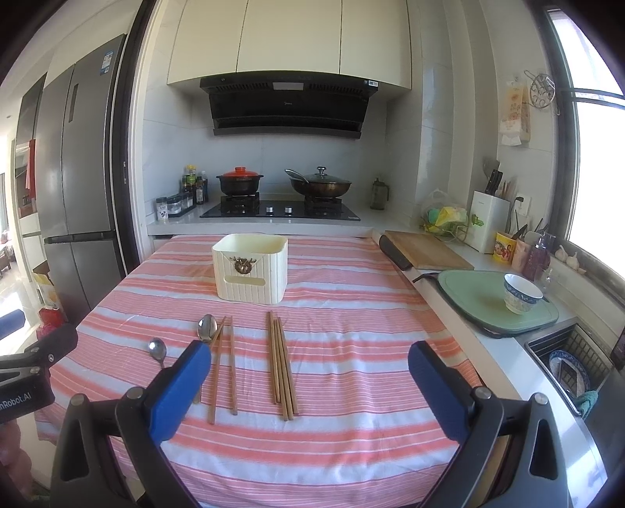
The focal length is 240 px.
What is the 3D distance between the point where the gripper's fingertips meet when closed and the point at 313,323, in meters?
0.36

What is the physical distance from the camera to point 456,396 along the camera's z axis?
63 mm

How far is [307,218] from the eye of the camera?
1.06 metres

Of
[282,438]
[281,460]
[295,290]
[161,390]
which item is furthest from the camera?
[295,290]

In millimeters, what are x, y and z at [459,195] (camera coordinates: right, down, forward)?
(703, -350, 921)

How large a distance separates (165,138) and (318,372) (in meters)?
1.29

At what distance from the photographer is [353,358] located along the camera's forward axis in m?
0.40

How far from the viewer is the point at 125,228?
0.84m

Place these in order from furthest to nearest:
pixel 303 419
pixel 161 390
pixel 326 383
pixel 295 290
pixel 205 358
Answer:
pixel 295 290
pixel 326 383
pixel 303 419
pixel 205 358
pixel 161 390

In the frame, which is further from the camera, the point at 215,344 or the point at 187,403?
the point at 215,344

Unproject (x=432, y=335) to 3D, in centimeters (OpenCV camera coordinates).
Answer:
(26.6, 14.1, 45.3)

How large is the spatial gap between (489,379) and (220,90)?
59.71 inches

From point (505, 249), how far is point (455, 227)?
0.820 ft

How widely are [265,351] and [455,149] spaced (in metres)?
1.18

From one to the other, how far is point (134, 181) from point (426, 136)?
4.341ft

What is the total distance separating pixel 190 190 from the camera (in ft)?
4.11

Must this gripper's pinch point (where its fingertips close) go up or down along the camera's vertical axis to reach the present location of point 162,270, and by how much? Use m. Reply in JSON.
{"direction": "up", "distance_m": 0.034}

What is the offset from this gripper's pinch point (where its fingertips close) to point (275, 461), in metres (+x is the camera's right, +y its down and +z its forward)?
(-0.042, 0.196, 0.092)

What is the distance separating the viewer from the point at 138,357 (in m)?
0.34

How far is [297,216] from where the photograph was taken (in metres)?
1.07

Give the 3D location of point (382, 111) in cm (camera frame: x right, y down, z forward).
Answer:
(48.1, -103.1, 125.8)

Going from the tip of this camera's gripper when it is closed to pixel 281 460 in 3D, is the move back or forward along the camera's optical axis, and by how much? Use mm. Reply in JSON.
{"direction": "forward", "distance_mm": 94}

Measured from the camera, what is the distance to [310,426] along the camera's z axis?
0.27 m

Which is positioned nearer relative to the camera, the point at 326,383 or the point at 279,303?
the point at 326,383

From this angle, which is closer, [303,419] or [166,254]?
[303,419]

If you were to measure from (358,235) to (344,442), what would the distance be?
85.7 cm

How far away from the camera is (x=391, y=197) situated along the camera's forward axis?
1283 mm
